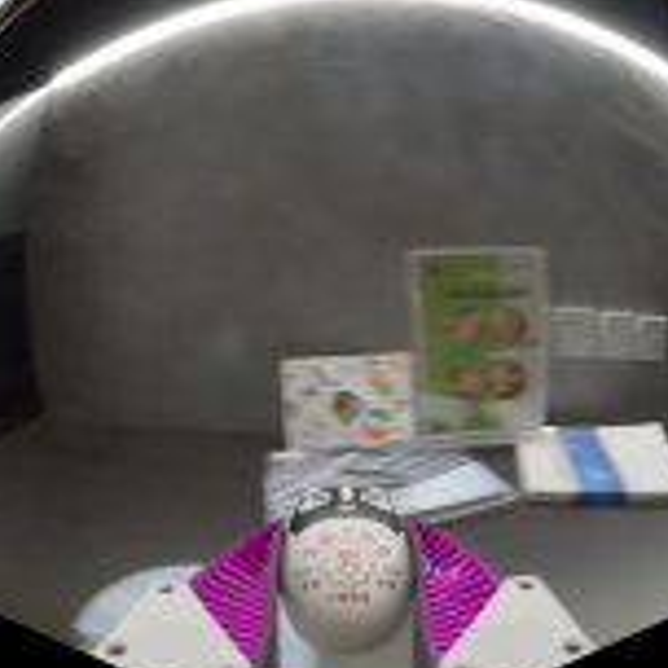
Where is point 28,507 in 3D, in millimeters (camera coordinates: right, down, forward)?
(-467, 243, 390)

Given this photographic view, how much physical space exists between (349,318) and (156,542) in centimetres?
45.8

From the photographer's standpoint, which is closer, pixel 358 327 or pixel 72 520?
pixel 72 520

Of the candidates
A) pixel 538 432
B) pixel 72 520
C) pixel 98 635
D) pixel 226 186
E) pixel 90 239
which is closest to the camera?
pixel 98 635

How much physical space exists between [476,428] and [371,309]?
26.3cm

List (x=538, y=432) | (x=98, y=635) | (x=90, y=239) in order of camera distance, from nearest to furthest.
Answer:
(x=98, y=635) → (x=538, y=432) → (x=90, y=239)

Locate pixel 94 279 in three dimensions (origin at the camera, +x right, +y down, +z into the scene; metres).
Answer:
(-0.515, -0.133, 0.710)

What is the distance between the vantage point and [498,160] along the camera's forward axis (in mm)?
586

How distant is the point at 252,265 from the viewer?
66.4cm

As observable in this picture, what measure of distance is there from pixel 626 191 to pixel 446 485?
0.664m

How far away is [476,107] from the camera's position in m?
0.577

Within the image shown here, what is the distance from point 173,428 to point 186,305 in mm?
256

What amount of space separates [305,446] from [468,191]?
0.512 meters

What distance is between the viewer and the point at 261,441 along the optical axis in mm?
655

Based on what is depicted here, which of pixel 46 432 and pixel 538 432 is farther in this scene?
pixel 46 432

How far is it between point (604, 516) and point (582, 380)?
323mm

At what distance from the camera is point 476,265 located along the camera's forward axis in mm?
543

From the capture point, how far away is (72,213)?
2.302ft

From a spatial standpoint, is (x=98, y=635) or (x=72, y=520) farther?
(x=72, y=520)

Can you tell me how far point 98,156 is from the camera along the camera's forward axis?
679 mm

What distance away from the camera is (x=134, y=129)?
66.2 cm

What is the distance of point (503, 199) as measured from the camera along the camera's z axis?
59.5 cm

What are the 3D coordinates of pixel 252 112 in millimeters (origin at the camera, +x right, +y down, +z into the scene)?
(-153, -426, 630)
